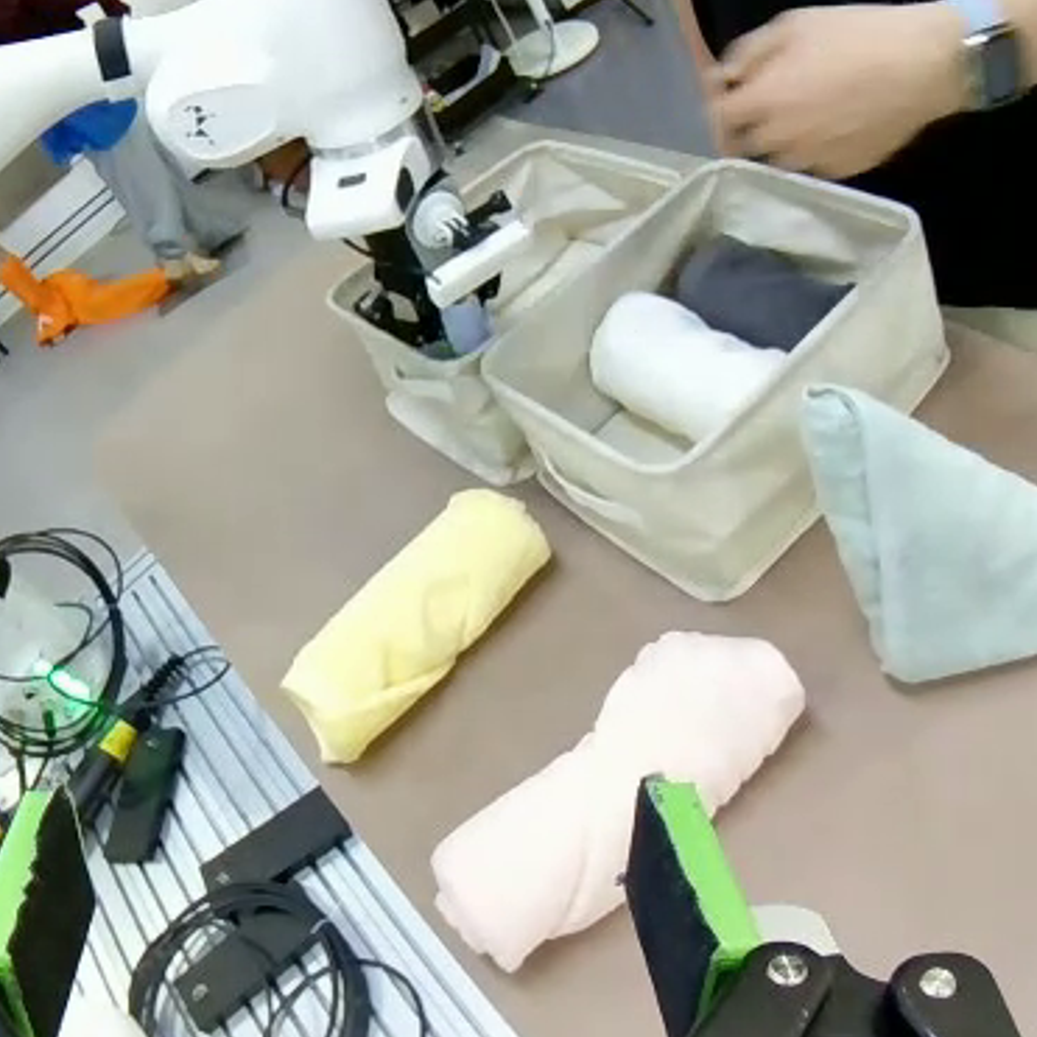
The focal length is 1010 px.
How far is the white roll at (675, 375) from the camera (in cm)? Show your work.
True size: about 8.2 cm
Endpoints: (654, 421), (701, 323)
Size in pixels = sqrt((701 - 654)^2 + (421 - 323)^2) = 109 px
Depth = focal length * true size / size in pixels = 1010 * 8.2 / 109 = 76.0 cm
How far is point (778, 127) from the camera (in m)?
0.50
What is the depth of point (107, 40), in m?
0.63
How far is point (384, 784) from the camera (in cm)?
70.7
